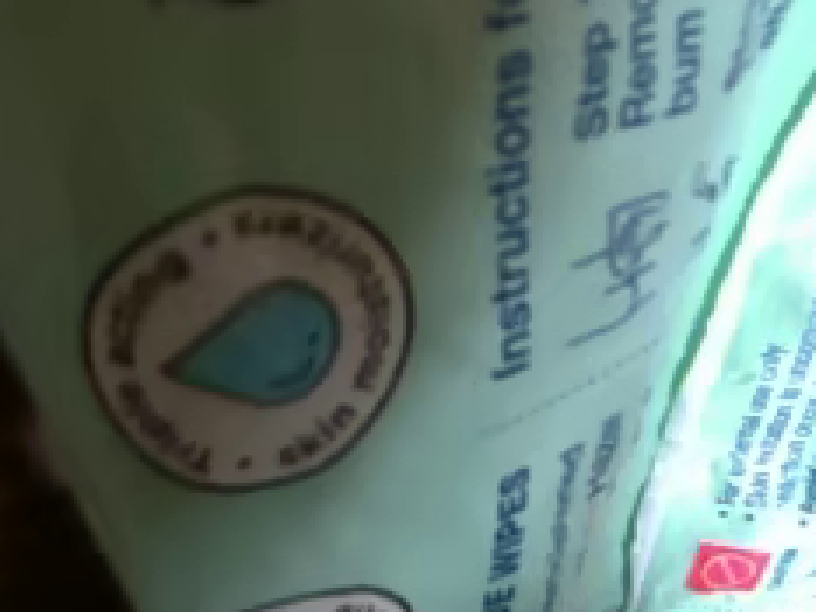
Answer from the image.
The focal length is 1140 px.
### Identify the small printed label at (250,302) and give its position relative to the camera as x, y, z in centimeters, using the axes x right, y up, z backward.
(-0.7, -0.1, -6.4)

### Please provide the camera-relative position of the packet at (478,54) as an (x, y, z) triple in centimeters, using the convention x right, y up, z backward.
(0.6, 1.3, -6.1)

